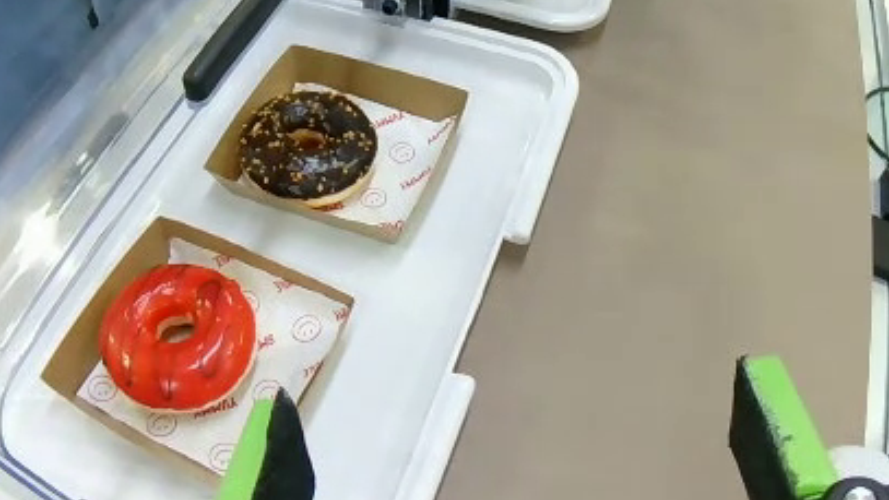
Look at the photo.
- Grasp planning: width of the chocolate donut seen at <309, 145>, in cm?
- 9cm
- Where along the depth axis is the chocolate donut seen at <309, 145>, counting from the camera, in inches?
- 21in
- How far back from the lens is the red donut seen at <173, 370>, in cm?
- 40cm
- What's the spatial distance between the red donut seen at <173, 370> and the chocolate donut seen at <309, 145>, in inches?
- 7in
